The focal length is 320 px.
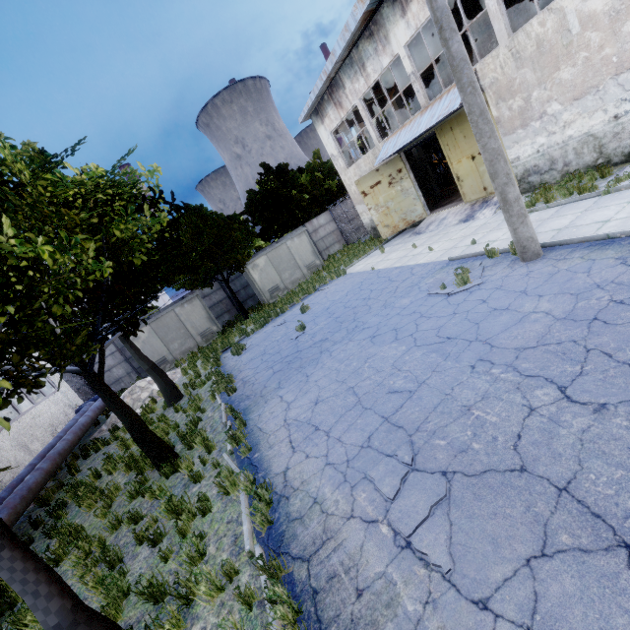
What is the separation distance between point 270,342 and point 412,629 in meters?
11.6

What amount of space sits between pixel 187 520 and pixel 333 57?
20985 mm

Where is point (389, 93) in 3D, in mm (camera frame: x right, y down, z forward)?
(4984, -14887, 21125)

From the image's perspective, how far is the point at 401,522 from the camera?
3658 mm

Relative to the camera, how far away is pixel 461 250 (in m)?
11.2

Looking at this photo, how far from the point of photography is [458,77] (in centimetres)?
674

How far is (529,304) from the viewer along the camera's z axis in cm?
618

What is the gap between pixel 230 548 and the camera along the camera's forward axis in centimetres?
470

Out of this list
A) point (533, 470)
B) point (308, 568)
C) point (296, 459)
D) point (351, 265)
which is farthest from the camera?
point (351, 265)

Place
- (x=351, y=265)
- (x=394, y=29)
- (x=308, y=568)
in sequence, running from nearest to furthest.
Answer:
1. (x=308, y=568)
2. (x=394, y=29)
3. (x=351, y=265)

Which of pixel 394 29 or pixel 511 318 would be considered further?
pixel 394 29

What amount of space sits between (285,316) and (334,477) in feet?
40.6

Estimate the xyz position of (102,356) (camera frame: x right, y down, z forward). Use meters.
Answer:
(-5.34, 1.05, 7.93)

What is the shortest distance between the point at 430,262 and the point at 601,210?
193 inches

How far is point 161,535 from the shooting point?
5.72 metres

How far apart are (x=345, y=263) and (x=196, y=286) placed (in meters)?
9.53

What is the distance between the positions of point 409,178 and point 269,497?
59.1 ft

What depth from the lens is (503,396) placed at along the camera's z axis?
454 cm

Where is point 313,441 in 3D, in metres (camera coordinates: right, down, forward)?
(-0.03, 2.39, 5.95)

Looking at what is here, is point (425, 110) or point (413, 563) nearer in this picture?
point (413, 563)

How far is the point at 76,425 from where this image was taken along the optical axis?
13.4 m

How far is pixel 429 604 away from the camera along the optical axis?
2.88m

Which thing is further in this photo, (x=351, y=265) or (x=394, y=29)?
(x=351, y=265)
